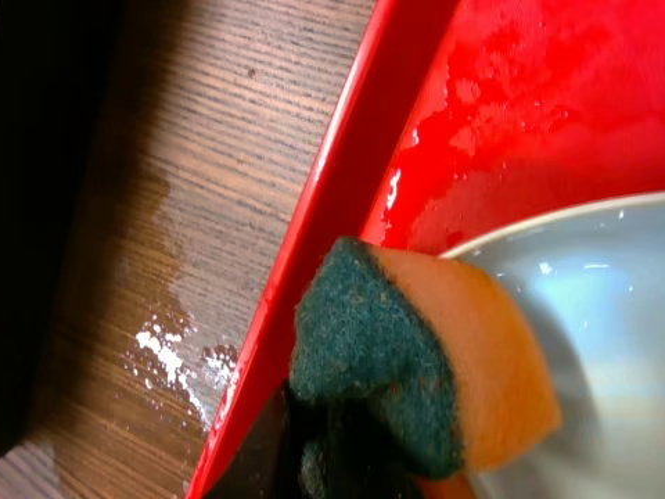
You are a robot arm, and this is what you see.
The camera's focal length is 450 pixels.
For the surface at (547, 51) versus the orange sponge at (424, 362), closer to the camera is the orange sponge at (424, 362).
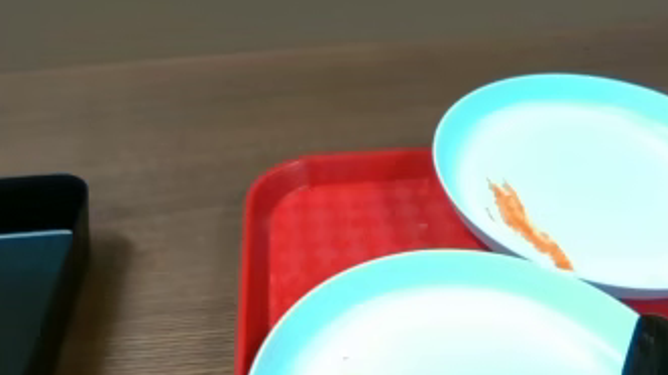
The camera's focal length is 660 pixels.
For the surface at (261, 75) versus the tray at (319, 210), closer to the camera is the tray at (319, 210).
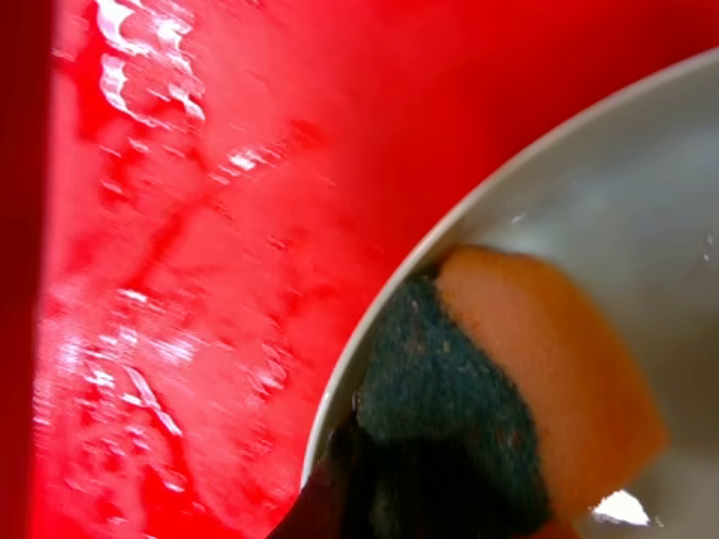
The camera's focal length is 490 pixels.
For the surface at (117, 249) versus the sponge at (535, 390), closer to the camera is the sponge at (535, 390).
